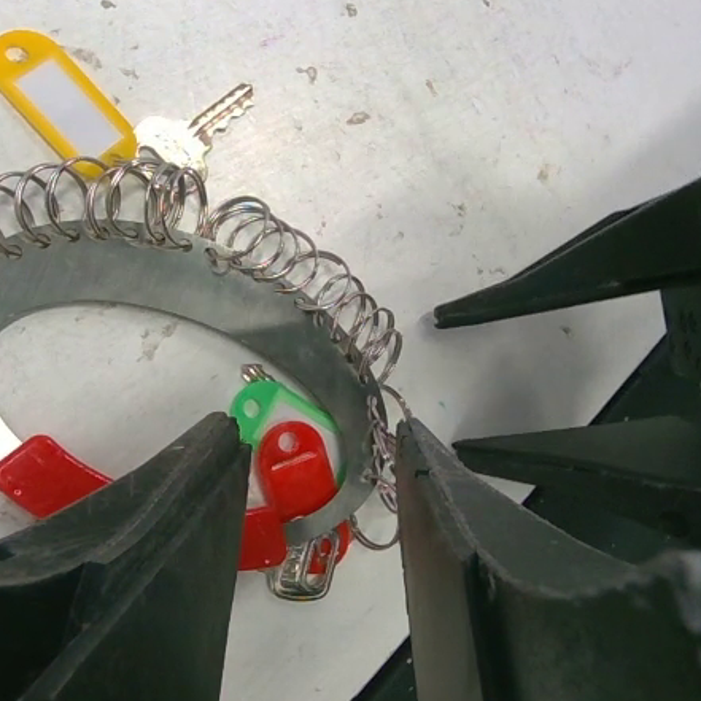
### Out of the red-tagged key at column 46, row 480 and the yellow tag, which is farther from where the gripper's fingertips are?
The yellow tag.

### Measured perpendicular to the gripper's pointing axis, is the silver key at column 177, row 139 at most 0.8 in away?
No.

